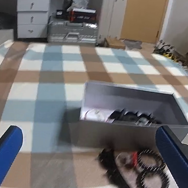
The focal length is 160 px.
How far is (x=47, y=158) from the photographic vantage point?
21.5 cm

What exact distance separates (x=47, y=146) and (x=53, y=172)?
4.5 centimetres

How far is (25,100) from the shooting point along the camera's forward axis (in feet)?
1.010

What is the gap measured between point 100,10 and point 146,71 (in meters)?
1.308

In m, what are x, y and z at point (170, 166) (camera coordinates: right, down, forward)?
(0.048, 0.046, 0.084)

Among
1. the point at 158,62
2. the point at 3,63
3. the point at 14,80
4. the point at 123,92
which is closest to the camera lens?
the point at 123,92

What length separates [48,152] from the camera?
22.3 cm

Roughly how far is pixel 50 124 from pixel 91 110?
84 mm

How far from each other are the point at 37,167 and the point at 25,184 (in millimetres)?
33

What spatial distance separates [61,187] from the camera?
0.598ft

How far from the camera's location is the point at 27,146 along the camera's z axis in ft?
0.733

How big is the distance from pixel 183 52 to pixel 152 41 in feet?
2.059

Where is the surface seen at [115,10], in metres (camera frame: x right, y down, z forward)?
(0.234, -0.891, 1.526)

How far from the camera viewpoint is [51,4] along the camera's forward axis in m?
1.715

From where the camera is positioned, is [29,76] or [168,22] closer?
[29,76]

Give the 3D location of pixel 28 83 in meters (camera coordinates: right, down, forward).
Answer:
(-0.155, -0.022, 0.353)

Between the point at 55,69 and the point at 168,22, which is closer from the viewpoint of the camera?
the point at 55,69

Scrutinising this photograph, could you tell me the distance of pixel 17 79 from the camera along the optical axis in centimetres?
35.9

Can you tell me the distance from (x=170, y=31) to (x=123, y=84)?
7.571 feet

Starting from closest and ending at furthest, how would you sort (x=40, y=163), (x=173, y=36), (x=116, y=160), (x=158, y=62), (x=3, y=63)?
(x=40, y=163), (x=116, y=160), (x=3, y=63), (x=158, y=62), (x=173, y=36)

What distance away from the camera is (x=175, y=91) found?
1.410 ft

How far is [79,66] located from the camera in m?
0.457

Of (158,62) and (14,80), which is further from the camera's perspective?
(158,62)
